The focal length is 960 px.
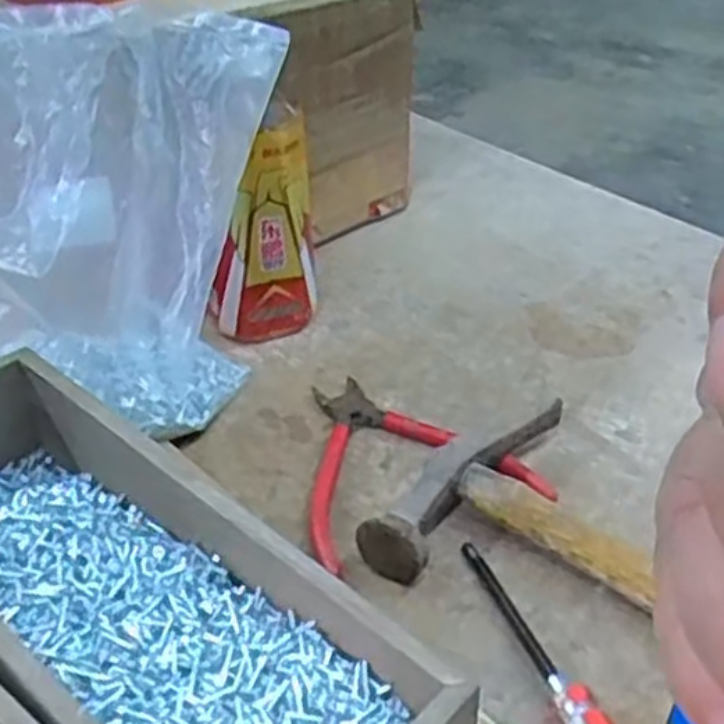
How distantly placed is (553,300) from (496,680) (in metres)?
0.307

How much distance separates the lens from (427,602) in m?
0.446

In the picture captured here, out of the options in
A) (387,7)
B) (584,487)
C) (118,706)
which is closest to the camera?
(118,706)

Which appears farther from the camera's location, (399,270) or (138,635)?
(399,270)

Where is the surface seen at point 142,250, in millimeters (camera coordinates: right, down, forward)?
(-114, -58, 505)

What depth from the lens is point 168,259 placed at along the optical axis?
0.501 meters

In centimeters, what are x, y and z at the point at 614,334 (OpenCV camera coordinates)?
(16.3, -1.8, 61.3)

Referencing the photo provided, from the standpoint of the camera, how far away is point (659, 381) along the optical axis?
1.888ft

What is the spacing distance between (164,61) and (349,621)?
11.10 inches

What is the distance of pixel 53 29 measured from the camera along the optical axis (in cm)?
45.5

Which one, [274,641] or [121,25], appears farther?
[121,25]

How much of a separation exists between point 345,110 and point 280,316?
161 millimetres

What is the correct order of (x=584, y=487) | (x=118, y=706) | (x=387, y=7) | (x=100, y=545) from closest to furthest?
1. (x=118, y=706)
2. (x=100, y=545)
3. (x=584, y=487)
4. (x=387, y=7)

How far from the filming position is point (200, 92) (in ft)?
1.563

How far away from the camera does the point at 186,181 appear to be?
483 mm

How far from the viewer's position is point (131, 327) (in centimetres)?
52.4

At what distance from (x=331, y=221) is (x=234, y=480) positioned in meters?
0.259

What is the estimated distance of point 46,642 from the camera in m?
0.387

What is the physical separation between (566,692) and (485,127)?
2.218 metres

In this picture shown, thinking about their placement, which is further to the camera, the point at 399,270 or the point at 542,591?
the point at 399,270

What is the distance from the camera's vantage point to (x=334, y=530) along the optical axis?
48.4cm

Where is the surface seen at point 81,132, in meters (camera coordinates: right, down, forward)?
(-0.134, -0.110, 0.459)

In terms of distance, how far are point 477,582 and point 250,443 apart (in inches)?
5.95
